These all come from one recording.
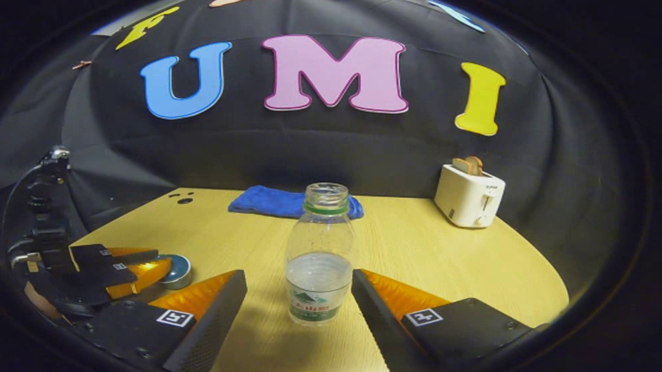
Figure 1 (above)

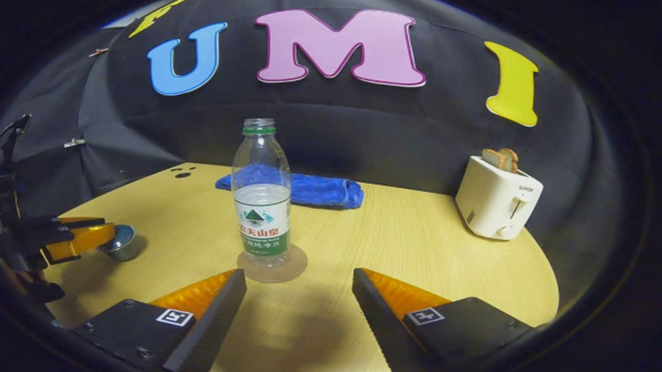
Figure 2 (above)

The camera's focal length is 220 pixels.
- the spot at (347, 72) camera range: 47 cm
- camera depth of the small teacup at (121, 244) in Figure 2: 20 cm
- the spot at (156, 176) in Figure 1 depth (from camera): 66 cm
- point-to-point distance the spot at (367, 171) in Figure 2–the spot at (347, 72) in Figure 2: 30 cm
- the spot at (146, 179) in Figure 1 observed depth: 64 cm
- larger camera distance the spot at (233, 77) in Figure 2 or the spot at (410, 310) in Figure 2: The spot at (233, 77) in Figure 2
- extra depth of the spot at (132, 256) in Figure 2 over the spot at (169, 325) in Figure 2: 18 cm
